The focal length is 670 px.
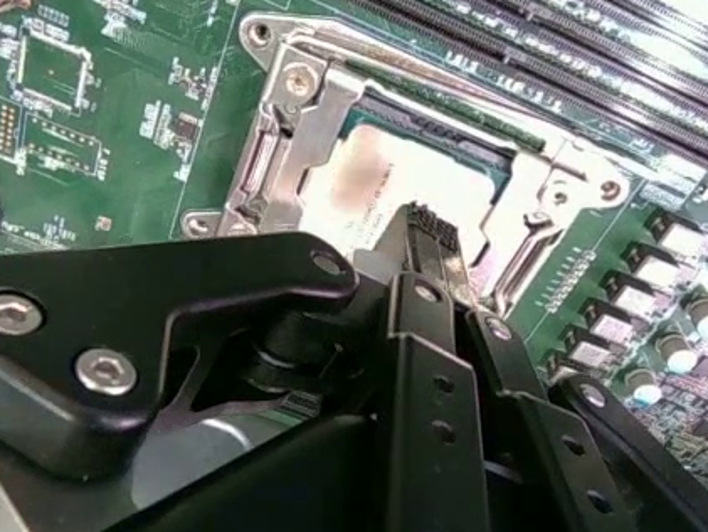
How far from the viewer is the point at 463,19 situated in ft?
0.488

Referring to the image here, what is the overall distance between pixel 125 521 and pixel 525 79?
12.9cm

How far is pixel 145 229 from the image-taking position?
0.189 metres

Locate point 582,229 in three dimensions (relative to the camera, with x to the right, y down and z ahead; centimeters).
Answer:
(6.0, -0.9, 17.5)

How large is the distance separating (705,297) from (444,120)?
0.090 metres

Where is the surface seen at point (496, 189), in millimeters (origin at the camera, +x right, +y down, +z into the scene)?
(36, -19, 167)

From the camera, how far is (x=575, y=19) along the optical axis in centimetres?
14.7

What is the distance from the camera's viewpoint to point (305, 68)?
0.155 metres

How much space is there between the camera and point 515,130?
0.533 feet

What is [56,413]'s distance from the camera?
0.068 m

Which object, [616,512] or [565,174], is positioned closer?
[616,512]

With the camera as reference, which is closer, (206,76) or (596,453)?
(596,453)

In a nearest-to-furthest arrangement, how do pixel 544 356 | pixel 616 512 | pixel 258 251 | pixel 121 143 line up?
pixel 616 512 < pixel 258 251 < pixel 121 143 < pixel 544 356

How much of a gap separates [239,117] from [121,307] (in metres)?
0.094

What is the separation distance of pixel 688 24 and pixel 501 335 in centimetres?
8.2

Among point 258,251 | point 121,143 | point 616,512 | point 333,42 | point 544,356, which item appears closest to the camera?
point 616,512

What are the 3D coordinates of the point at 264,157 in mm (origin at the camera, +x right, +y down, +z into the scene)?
(-22, -27, 167)

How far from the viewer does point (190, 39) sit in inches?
6.28

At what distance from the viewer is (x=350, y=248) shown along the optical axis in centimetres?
17.6

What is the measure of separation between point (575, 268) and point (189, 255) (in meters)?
0.117

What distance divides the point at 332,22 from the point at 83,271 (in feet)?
0.301

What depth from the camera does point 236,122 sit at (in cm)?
16.9

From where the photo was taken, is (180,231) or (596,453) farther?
(180,231)
